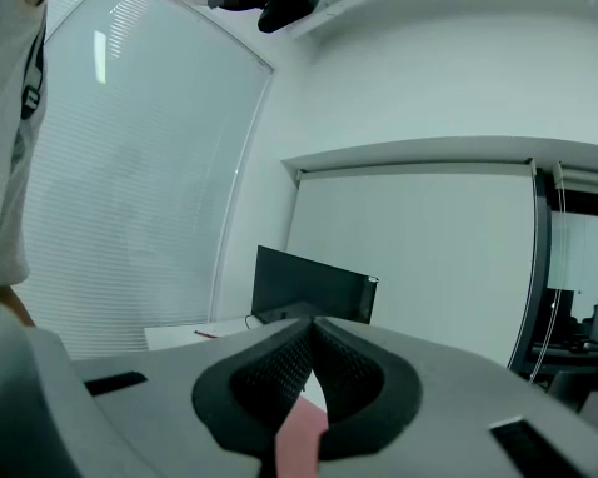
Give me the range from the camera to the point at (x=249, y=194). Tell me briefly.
Around 1160 millimeters.
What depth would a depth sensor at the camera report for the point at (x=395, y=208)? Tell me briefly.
Roughly 855 millimeters.
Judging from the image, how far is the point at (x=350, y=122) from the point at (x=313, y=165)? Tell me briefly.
roughly 363 millimeters
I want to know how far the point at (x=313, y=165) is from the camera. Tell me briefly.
The camera is 1165 millimeters from the point at (x=313, y=165).
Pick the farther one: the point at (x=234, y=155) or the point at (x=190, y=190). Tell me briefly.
The point at (x=234, y=155), by depth.
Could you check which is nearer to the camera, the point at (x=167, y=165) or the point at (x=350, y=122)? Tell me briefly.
The point at (x=167, y=165), it seems.
